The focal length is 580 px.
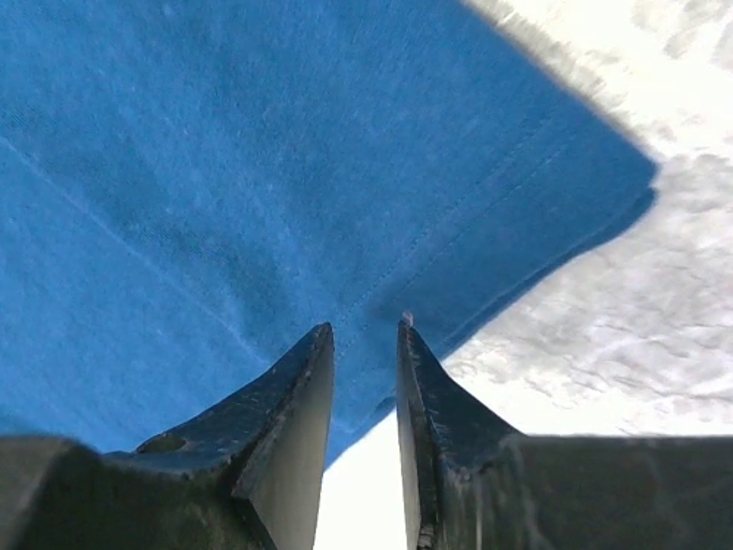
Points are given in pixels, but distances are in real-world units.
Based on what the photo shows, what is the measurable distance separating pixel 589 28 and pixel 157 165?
115 millimetres

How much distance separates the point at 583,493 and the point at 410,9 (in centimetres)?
11.3

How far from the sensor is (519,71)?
12.2cm

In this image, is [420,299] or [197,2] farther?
[420,299]

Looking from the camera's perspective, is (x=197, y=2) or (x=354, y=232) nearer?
(x=197, y=2)

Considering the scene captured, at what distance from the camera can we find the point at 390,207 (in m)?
0.15

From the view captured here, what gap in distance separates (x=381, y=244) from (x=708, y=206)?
0.261 feet

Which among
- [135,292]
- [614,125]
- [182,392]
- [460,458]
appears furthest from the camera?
[182,392]

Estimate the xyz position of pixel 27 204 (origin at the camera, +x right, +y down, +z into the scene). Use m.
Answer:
(-0.108, -0.023, 0.186)

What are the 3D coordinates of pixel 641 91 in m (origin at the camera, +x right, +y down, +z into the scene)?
(0.058, -0.039, 0.118)

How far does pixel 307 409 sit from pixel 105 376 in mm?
147

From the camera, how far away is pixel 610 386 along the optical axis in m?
0.17

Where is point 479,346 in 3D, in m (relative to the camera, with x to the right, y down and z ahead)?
(0.034, 0.021, 0.171)

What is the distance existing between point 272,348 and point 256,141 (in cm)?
7.2

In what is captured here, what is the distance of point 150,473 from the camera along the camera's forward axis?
43 millimetres

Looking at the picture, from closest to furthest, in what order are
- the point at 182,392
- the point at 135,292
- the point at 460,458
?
the point at 460,458 < the point at 135,292 < the point at 182,392

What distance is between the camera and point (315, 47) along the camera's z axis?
131mm

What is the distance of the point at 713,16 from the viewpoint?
0.11 meters

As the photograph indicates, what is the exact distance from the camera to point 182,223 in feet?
0.56

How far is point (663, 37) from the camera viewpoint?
0.365 feet

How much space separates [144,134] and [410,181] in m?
0.07

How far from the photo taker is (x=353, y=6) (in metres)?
0.12
